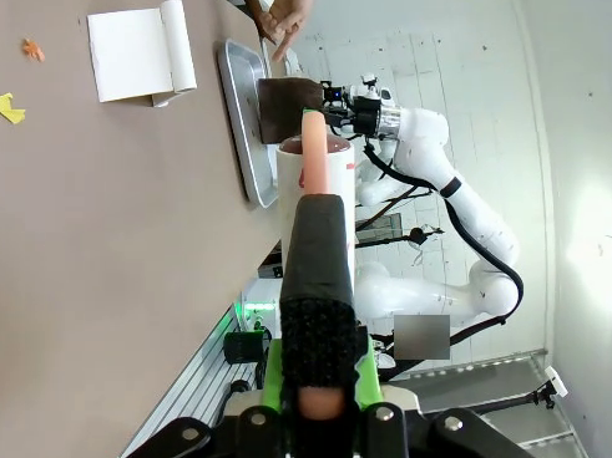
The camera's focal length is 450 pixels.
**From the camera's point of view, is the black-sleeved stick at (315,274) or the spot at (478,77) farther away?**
The farther one is the spot at (478,77).

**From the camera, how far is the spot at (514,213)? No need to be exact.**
Maybe 3.8 m.

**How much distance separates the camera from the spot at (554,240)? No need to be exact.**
Somewhere near 3.7 m.

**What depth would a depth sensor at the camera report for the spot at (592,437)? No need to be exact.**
The camera is 2.8 m from the spot at (592,437).

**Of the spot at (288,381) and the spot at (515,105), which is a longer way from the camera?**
The farther one is the spot at (515,105).

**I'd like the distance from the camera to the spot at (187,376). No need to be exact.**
Close to 0.8 m.

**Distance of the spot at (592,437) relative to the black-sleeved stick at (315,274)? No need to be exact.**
Close to 3.8 m.

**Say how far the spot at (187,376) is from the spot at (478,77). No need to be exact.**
3.6 m or so.

